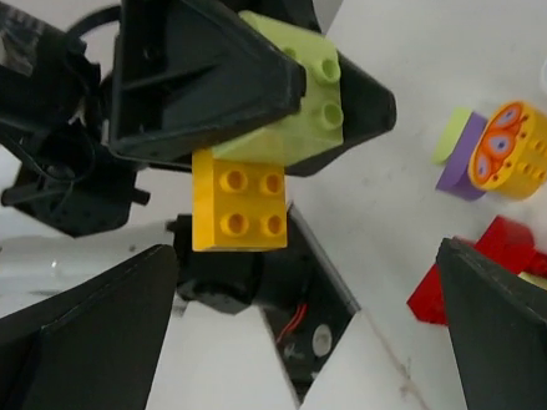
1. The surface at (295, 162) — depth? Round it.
about 19 cm
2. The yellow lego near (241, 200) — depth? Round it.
about 18 cm
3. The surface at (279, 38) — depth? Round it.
about 16 cm
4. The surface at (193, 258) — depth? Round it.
about 45 cm
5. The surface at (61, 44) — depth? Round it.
about 25 cm
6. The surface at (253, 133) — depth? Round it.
about 16 cm
